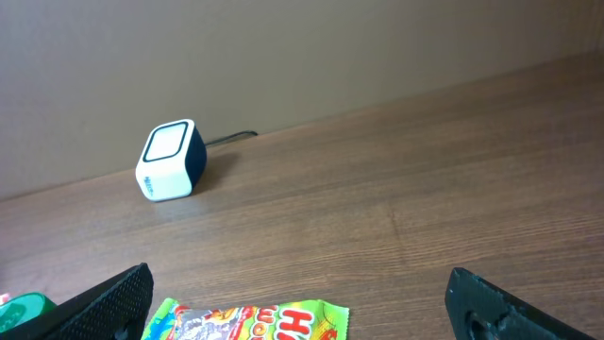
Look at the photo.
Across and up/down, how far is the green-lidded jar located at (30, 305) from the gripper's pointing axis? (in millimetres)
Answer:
214 millimetres to the left, then 127 millimetres down
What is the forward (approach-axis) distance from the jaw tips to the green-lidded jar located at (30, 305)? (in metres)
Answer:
0.101 metres
